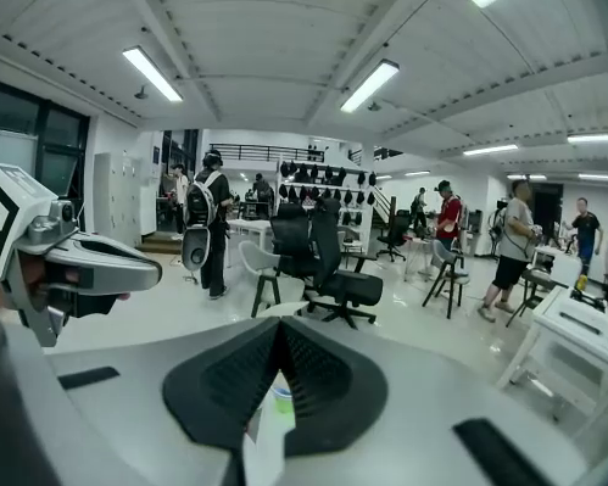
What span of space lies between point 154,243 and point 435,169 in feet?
23.04

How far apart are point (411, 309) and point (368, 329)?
0.74 m

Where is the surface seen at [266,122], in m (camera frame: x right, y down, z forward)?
(-0.765, -2.585, 3.398)

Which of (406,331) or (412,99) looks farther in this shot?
(412,99)

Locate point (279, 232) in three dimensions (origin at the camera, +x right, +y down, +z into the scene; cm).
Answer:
(-29.0, -13.1, 218.0)

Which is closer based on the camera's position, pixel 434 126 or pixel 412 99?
pixel 412 99

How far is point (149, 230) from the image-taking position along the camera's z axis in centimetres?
322.6

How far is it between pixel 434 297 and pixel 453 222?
44.16 inches

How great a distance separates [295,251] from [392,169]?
174.27 inches

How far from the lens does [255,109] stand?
9.643ft

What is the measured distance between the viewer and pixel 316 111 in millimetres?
2714

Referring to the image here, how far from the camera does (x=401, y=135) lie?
3319mm

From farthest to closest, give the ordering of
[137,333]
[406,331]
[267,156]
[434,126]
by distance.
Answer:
1. [267,156]
2. [434,126]
3. [406,331]
4. [137,333]

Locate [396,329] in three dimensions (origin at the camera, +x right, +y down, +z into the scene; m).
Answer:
(0.911, 0.847, 1.656)

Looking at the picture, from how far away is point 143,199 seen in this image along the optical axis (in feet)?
9.51

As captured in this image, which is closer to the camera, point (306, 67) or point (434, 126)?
point (306, 67)

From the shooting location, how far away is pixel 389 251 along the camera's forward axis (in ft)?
13.16

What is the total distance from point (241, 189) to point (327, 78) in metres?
3.60

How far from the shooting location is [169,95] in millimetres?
1602

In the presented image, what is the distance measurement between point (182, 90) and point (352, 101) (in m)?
2.67

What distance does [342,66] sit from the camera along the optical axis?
5.297 ft

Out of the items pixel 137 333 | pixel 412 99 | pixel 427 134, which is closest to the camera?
pixel 137 333

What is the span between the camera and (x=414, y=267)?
3271mm
